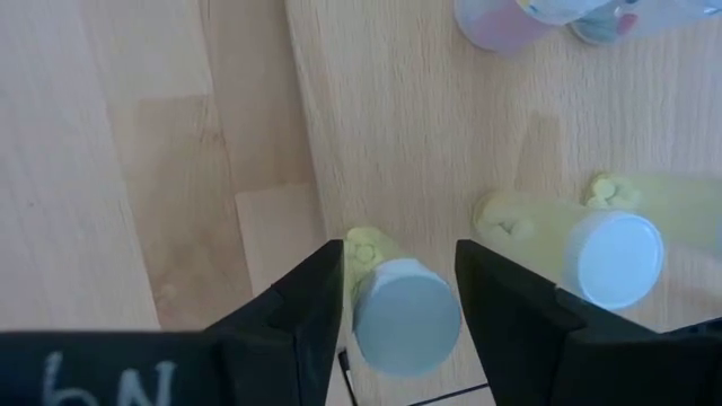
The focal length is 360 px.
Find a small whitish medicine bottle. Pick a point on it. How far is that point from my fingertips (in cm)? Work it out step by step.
Where the fingertips would meet: at (392, 261), depth ≈ 10.9 cm
Small whitish medicine bottle: at (407, 311), depth ≈ 8.4 cm
Forward = object depth − fingertip depth = 8.4 − 10.9 = -2.5 cm
Right of the fingertips ≈ 0.1 cm
Down from the fingertips ≈ 0.7 cm
Total distance = √(forward² + right² + down²) = √((-2.5)² + 0.1² + 0.7²) = 2.6 cm
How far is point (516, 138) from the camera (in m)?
0.15
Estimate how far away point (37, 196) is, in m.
0.16
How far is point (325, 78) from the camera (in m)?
0.13
